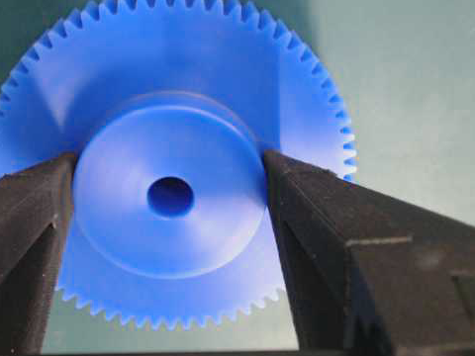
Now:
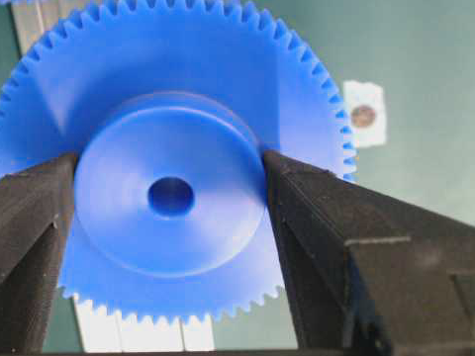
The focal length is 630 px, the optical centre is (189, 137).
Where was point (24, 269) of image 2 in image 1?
on the gripper
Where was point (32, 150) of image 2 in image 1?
moved
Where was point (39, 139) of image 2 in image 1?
moved
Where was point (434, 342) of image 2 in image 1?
on the gripper
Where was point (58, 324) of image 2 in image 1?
out of view
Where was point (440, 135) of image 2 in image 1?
hidden
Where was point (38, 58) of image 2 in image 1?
moved
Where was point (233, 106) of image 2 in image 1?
moved
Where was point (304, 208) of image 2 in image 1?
on the gripper
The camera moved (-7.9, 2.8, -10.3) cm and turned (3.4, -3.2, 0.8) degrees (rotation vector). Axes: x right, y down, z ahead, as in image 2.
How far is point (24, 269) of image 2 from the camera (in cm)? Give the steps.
Match in image 1: it moves with the camera, so can't triangulate
Depth by eye ≈ 13.3 cm
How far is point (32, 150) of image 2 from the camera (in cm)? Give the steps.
Match in image 1: it moved, so can't triangulate
Depth by eye ≈ 16.9 cm
